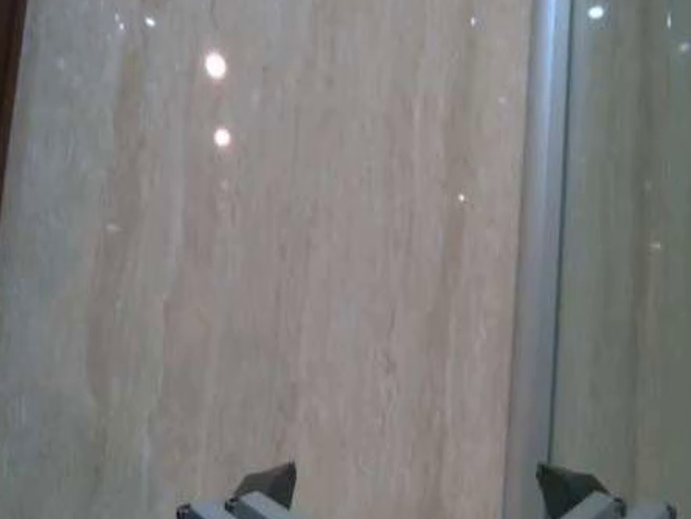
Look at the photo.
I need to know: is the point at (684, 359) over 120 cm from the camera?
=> nope
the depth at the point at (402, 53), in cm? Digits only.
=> 56.7
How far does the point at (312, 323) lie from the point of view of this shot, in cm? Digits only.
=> 51.4
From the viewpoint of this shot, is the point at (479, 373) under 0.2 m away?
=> nope
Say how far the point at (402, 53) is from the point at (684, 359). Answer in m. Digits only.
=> 0.460
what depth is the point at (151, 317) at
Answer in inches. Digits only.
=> 19.1
